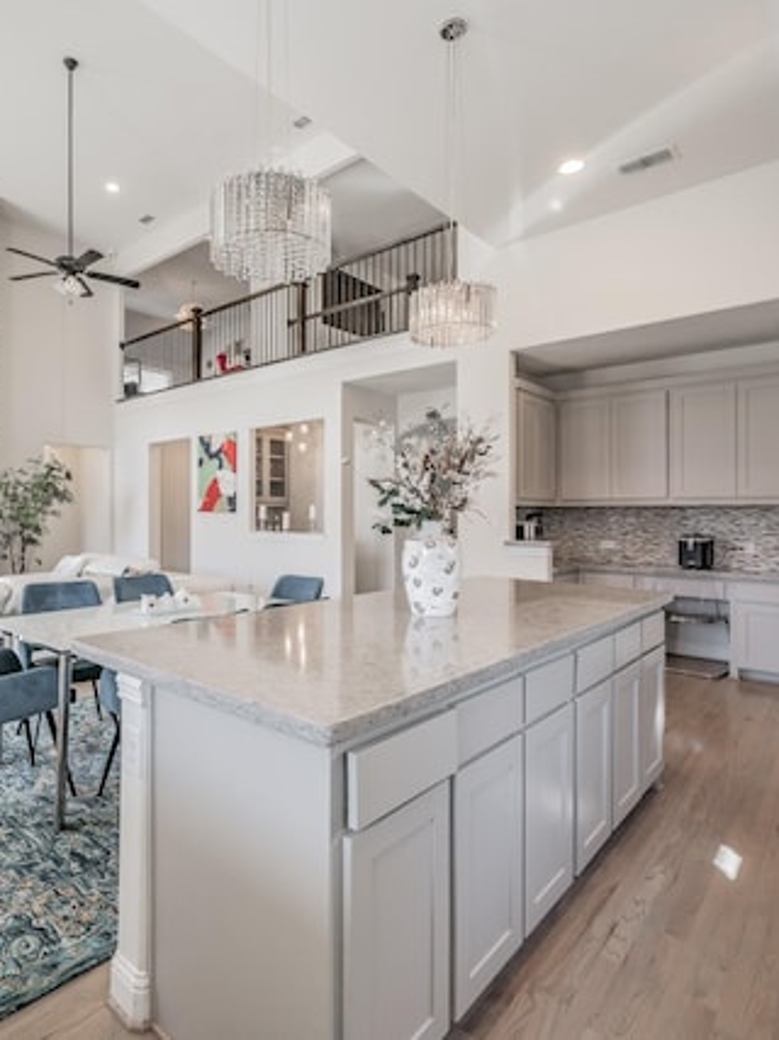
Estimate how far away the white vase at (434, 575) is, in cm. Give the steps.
Edges: (430, 521), (430, 617)
True span ≈ 35.0 cm
Span in pixels = 617 - 521 = 96 px
Focal length ≈ 660 px
Distance from the camera = focal length × true span / span in pixels = 660 × 35.0 / 96 = 240.6 cm
